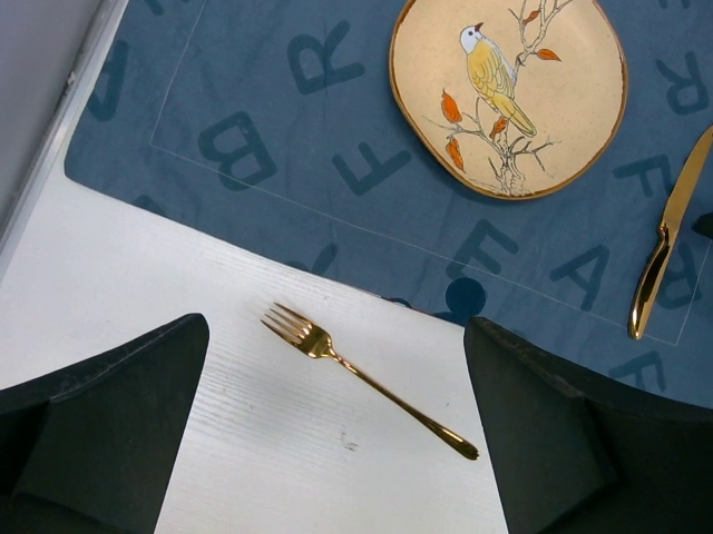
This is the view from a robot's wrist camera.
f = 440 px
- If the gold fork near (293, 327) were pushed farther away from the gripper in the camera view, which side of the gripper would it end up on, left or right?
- Left
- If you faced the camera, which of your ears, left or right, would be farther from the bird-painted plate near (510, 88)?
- Right
